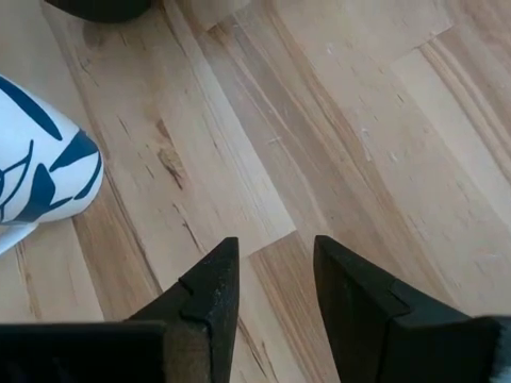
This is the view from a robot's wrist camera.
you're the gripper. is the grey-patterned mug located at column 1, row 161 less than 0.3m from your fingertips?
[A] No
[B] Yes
B
